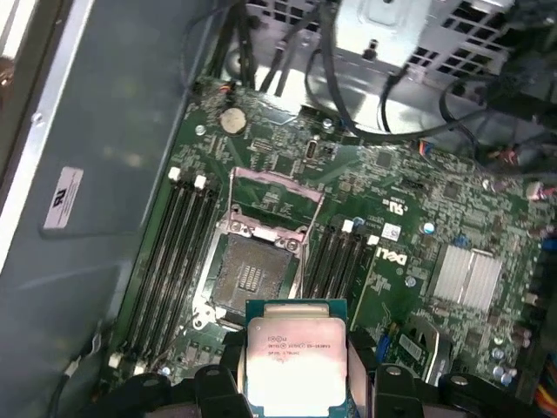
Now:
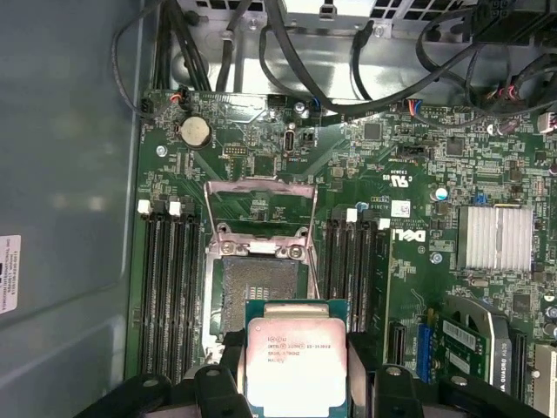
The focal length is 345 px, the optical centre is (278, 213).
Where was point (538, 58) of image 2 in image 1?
[540, 134]
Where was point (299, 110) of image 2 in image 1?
[326, 125]
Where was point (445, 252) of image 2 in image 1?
[419, 279]
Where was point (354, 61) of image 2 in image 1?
[384, 95]
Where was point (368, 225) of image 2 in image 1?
[359, 238]
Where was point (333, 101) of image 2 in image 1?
[357, 126]
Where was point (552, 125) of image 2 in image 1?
[538, 194]
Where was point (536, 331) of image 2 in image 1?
[479, 366]
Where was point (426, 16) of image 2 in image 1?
[456, 73]
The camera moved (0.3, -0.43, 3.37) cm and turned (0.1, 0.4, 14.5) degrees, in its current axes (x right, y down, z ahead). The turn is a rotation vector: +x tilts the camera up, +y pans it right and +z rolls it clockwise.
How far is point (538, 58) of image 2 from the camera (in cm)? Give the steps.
In image 1: (540, 134)
Lens distortion: small
Corrected for the turn = (540, 134) rotated by (-0.1, -0.4, -14.5) degrees = (508, 73)
Parallax in x = 508 − 538 = -30 px
Pixels from centre = 508 − 278 = 230 px
Depth = (focal length × move right − pixels from centre × move ahead) / parallax = (345 × 0.3 − 230 × 3.37) / (-30) = (103.5 − 775.1) / (-30) = -671.6 / (-30) = 22.4 cm
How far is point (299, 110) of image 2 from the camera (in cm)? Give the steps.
In image 1: (326, 125)
Lens distortion: small
Corrected for the turn = (326, 125) rotated by (-0.1, -0.4, -14.5) degrees = (300, 117)
Parallax in y = 117 − 110 = 7 px, too small to triangulate
Depth by eye ≈ 24.2 cm
